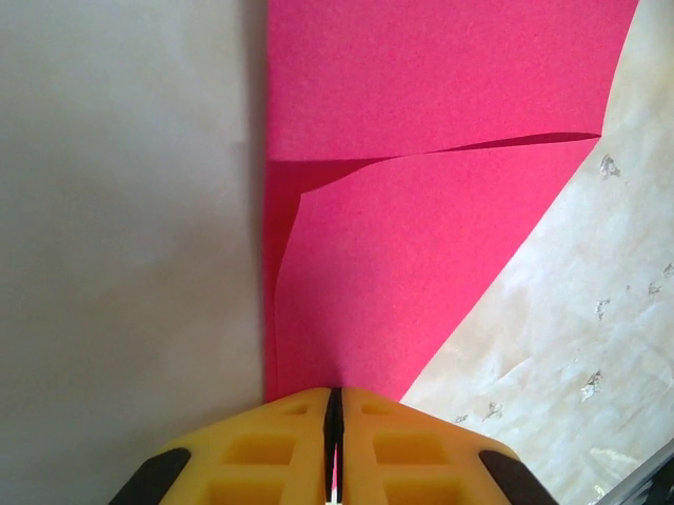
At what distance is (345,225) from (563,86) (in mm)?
63

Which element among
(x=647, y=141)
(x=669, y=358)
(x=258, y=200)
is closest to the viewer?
(x=258, y=200)

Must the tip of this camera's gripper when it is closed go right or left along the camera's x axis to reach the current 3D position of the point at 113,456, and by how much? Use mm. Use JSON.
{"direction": "left", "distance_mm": 39}

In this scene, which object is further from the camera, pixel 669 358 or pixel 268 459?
pixel 669 358

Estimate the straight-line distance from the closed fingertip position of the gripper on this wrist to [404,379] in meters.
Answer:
0.02

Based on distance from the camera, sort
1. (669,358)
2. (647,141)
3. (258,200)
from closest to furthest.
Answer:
(258,200)
(647,141)
(669,358)

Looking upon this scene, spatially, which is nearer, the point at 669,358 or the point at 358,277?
the point at 358,277

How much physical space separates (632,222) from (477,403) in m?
0.08

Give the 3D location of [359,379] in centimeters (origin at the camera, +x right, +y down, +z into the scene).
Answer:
(0.7, 2.8, 9.5)

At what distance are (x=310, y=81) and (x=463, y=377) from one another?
9.1 centimetres

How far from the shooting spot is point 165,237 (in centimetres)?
6.3

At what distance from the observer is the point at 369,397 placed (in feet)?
0.27

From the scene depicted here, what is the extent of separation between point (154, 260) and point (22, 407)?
0.096 ft

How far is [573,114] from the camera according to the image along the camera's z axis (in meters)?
0.10

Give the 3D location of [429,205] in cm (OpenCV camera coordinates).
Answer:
(2.1, -1.1, 8.7)

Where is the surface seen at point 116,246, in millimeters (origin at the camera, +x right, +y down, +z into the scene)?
(-31, -1, 60)

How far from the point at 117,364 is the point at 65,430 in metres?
0.01

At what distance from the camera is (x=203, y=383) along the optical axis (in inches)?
2.98

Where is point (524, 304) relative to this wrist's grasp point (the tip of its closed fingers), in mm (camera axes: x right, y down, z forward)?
(56, -20, 27)

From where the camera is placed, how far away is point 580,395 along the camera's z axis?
6.50 inches

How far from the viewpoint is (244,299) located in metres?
0.07

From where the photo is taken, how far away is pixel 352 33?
65mm

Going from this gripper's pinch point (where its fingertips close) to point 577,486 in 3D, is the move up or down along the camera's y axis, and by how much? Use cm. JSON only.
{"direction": "down", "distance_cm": 8.0}

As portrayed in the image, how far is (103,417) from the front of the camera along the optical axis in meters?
0.07

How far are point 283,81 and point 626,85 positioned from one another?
0.325ft

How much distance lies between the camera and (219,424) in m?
0.07
